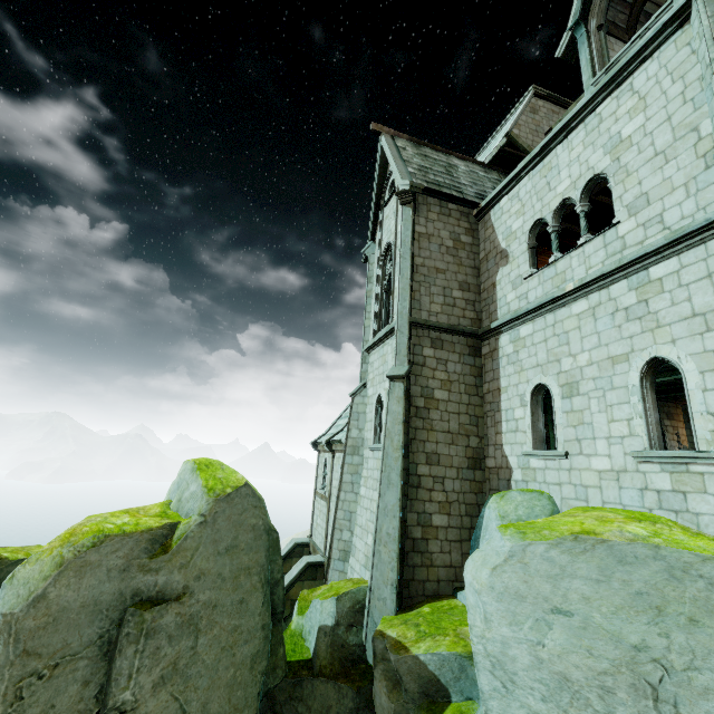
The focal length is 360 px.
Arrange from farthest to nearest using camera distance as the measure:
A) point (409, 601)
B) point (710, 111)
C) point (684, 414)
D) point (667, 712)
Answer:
point (684, 414), point (409, 601), point (710, 111), point (667, 712)

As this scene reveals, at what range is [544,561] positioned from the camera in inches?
233

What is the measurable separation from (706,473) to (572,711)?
4471mm

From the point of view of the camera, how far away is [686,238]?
699 cm

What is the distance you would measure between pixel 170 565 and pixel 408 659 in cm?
507

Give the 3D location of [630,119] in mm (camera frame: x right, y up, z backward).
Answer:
(6677, 5779, -8703)

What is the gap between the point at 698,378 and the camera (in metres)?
6.60

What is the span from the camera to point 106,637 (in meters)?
5.41

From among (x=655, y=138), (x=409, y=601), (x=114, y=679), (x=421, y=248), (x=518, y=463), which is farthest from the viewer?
(x=421, y=248)

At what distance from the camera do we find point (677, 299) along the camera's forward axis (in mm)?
7133

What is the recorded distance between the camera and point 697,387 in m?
6.59

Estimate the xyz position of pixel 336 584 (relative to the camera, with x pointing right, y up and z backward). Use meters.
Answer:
(-0.63, -6.90, -10.84)

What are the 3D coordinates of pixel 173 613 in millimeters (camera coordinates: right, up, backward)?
(-2964, -4135, -5766)

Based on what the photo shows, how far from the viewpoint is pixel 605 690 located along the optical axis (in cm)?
477

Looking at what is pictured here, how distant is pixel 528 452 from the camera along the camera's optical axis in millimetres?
10078

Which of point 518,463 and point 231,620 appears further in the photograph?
point 518,463

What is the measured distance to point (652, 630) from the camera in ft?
16.1

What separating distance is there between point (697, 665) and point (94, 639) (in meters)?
8.32

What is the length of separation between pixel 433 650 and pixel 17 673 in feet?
21.8

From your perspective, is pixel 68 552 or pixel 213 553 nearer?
pixel 68 552

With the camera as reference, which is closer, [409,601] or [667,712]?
[667,712]

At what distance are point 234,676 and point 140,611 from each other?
216 centimetres

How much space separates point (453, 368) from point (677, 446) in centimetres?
1458
